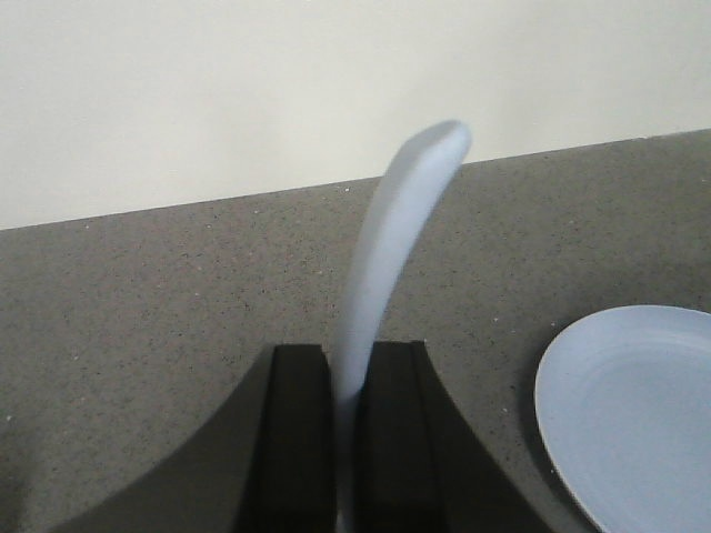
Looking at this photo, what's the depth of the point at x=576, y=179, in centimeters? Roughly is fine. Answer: 64 cm
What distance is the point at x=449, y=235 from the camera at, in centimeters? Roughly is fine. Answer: 57 cm
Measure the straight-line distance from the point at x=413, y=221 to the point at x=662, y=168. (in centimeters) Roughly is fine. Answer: 68 cm
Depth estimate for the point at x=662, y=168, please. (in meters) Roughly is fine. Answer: 0.66 m
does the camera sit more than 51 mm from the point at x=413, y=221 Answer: yes
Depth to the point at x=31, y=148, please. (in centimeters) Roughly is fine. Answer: 56 cm
